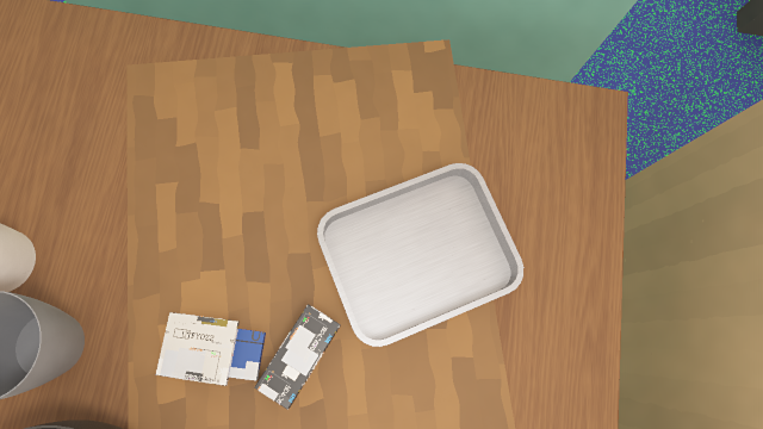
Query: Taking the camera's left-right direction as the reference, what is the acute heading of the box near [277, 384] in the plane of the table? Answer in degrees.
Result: 59 degrees
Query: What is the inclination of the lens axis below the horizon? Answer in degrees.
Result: 76 degrees
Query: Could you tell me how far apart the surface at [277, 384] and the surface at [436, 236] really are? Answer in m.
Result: 0.231 m
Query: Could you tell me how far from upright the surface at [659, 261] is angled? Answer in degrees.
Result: 0 degrees
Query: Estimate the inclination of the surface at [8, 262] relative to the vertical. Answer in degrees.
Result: 4 degrees
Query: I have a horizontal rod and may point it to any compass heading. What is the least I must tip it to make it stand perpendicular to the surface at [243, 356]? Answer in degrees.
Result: 90 degrees
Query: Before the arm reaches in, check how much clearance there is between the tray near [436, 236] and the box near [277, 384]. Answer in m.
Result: 0.010 m
